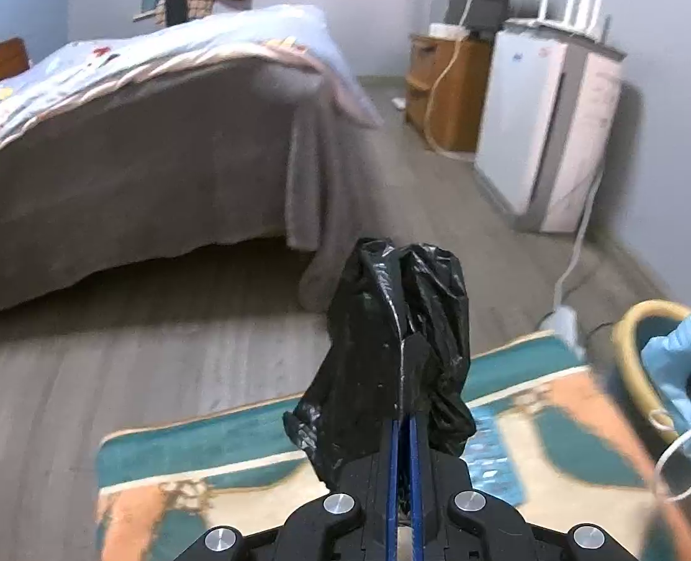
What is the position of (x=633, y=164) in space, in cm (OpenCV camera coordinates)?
(76.4, -35.6, 80.0)

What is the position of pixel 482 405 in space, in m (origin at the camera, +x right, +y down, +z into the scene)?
(0.124, 0.114, 0.321)

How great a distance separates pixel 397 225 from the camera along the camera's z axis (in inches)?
40.81

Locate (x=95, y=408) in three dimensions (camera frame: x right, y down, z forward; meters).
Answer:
(-0.495, 0.220, 0.596)

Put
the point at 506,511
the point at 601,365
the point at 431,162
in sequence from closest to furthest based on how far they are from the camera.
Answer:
the point at 506,511, the point at 601,365, the point at 431,162

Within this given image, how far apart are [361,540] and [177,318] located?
797mm

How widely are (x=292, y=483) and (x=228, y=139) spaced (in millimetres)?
550

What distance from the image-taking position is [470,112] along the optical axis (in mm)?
1410

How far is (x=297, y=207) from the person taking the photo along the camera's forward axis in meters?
0.645

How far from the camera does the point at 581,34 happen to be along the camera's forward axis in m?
0.688

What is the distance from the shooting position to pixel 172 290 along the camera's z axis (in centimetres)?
84.2

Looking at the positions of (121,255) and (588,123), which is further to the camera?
(588,123)

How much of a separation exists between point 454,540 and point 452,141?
5.357ft

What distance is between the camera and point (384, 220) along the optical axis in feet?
3.461

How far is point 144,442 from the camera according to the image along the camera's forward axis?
11.79 inches

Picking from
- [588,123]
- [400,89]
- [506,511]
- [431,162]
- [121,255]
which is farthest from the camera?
[400,89]

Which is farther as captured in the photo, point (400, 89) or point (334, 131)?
point (400, 89)

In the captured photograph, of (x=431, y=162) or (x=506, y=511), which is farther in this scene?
(x=431, y=162)

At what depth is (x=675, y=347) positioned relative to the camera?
14.8 centimetres

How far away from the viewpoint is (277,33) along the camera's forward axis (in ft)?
1.936

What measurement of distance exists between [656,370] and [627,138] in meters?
1.001

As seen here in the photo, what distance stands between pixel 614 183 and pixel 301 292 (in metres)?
0.924

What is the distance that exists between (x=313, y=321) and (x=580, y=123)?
834 millimetres
